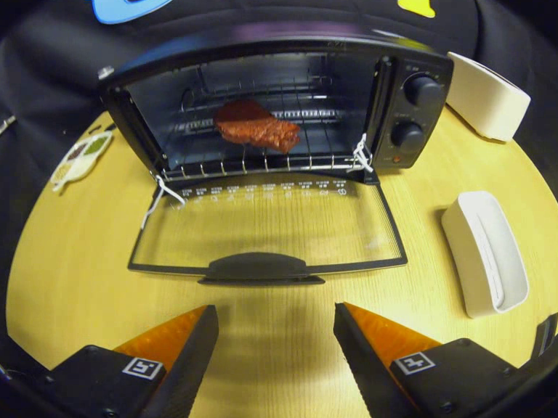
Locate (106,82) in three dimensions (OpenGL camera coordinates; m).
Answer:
(-0.156, 0.135, -0.142)

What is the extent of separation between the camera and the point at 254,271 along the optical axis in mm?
220

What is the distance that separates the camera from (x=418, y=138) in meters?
0.209

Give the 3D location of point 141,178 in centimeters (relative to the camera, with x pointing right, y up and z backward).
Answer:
(-21.4, 5.7, -32.5)

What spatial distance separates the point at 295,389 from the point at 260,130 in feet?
0.945

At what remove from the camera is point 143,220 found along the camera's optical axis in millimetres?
269

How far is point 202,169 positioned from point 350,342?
25.0cm

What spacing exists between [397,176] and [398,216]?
0.074m

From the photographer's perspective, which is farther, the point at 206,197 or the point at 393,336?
the point at 206,197

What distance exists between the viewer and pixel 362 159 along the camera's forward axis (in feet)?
0.814

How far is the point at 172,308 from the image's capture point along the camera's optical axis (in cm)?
21.4

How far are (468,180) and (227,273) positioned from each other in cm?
37.9

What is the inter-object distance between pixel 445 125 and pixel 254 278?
49.3cm

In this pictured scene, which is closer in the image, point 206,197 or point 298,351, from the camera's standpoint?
point 298,351

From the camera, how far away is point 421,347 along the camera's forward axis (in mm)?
76

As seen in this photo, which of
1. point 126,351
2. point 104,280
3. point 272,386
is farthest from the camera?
point 104,280

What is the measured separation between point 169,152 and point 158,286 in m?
0.190

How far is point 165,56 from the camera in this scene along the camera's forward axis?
0.450 feet

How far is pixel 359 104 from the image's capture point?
230 millimetres

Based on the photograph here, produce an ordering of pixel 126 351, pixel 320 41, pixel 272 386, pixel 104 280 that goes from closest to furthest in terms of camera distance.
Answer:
pixel 126 351 → pixel 320 41 → pixel 272 386 → pixel 104 280

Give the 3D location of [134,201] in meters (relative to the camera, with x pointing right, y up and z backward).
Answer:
(-0.207, 0.014, -0.299)

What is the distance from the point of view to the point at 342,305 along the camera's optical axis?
13.7 centimetres

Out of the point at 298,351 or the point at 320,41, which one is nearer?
the point at 320,41
